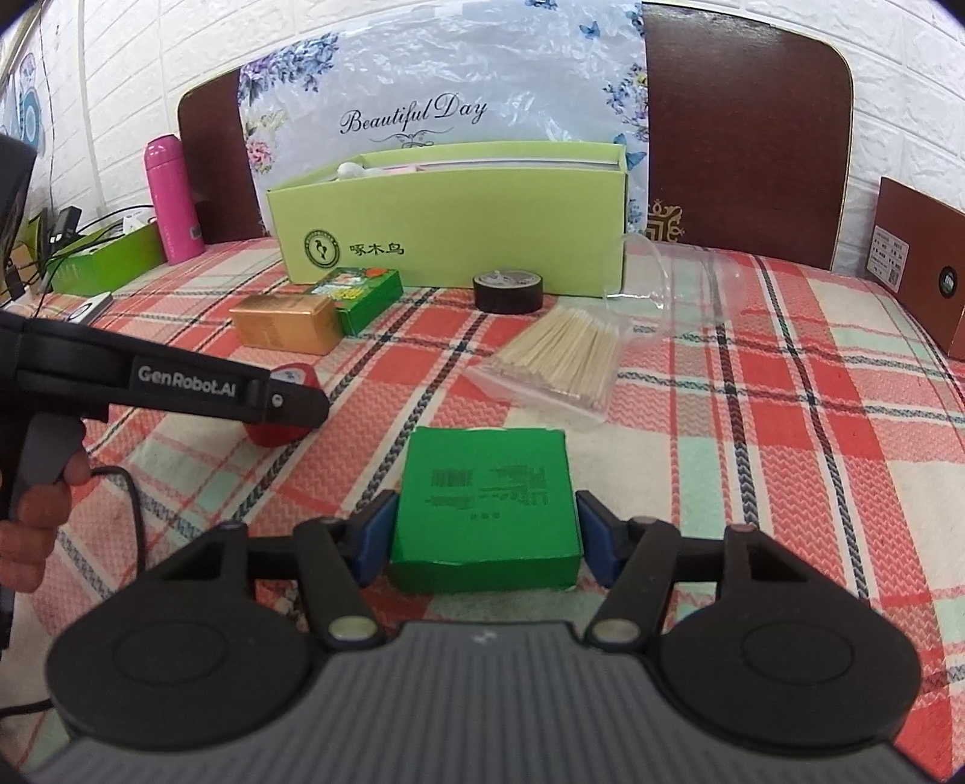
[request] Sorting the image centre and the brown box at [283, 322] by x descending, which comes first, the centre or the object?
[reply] The centre.
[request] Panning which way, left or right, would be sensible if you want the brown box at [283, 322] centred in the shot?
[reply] Left.
